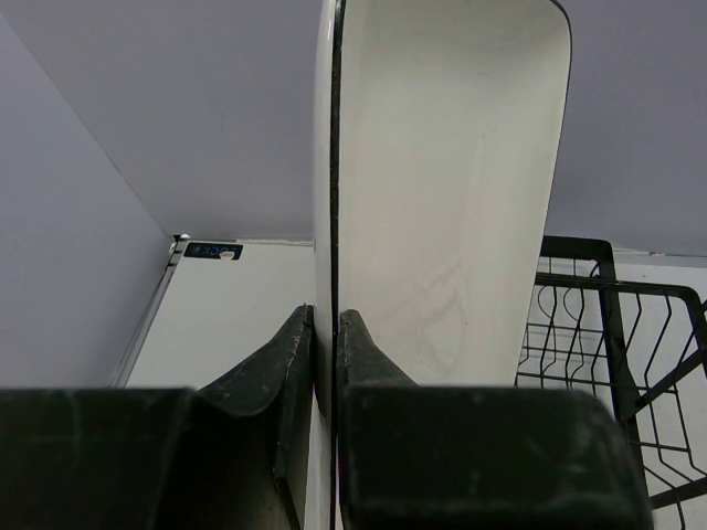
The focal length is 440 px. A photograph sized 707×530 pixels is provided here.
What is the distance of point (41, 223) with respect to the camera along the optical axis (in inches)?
22.34

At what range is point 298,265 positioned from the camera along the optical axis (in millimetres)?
754

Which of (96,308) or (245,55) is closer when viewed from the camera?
(245,55)

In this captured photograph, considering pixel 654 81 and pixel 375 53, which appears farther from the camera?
pixel 654 81

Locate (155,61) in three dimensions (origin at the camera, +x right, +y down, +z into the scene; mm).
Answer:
(-238, -260, 537)

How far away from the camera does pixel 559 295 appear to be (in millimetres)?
648

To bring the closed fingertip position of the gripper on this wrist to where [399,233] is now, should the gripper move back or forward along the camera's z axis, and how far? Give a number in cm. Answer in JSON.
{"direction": "forward", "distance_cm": 5.9}

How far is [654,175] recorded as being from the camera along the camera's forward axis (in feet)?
1.906

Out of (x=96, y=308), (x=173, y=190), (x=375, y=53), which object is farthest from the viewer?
(x=173, y=190)

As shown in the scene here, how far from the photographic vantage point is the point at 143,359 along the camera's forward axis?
2.261 ft

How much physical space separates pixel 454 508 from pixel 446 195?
0.200 meters

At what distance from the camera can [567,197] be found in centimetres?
63.7

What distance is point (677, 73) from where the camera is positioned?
468 millimetres

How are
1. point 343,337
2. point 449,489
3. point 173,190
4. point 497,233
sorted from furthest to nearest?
point 173,190 > point 497,233 > point 343,337 > point 449,489

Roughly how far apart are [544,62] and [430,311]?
0.137 m

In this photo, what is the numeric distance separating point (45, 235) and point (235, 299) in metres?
0.284

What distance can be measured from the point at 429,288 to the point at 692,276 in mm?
647

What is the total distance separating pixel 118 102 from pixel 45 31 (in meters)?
0.106

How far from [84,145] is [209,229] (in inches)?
9.73

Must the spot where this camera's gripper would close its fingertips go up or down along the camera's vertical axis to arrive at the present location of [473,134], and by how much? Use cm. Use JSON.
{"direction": "up", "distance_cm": 8.3}

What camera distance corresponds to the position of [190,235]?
32.80 inches

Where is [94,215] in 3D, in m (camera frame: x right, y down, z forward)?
(-0.384, -0.082, 0.659)

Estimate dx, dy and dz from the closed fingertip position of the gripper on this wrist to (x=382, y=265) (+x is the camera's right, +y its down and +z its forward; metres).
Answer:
(0.023, -0.018, 0.060)

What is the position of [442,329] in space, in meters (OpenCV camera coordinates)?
(0.053, 0.033, 0.237)

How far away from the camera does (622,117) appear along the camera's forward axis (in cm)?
52.0

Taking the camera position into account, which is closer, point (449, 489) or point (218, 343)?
point (449, 489)

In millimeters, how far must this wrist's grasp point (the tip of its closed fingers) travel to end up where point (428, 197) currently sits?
92
